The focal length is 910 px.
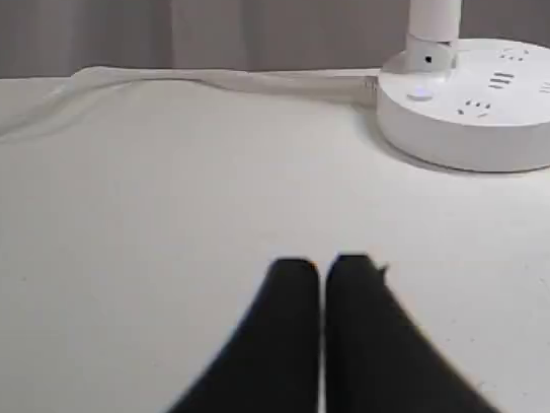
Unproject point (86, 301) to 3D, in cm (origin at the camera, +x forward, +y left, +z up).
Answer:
(47.2, 9.4, -4.7)

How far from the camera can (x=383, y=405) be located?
0.081 meters

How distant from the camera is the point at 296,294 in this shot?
10.7cm

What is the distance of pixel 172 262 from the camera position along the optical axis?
49.7 centimetres

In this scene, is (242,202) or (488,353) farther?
(242,202)

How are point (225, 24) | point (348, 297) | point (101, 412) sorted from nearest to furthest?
point (348, 297), point (101, 412), point (225, 24)

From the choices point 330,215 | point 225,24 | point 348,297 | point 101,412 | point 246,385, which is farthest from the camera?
point 225,24

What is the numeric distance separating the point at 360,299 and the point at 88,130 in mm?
550

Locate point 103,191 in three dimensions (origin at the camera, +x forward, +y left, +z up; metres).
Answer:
(0.563, 0.104, 0.010)

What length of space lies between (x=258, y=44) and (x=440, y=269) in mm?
989

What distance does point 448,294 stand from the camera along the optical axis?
1.514ft

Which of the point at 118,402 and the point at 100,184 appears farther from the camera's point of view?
the point at 100,184

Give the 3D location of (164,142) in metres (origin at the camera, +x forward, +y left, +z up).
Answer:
(0.614, 0.074, 0.043)

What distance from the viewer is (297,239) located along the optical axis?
50.8 cm

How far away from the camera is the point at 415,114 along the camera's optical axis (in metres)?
0.564

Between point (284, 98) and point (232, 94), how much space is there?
40 millimetres

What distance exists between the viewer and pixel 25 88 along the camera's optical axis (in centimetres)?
69.7

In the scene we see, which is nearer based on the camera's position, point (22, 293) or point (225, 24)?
point (22, 293)

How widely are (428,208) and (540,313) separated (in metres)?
0.104

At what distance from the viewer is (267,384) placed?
8.5 centimetres

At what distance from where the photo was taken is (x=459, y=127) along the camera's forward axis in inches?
21.64

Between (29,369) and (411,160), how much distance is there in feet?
0.868

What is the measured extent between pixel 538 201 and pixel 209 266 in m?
0.194
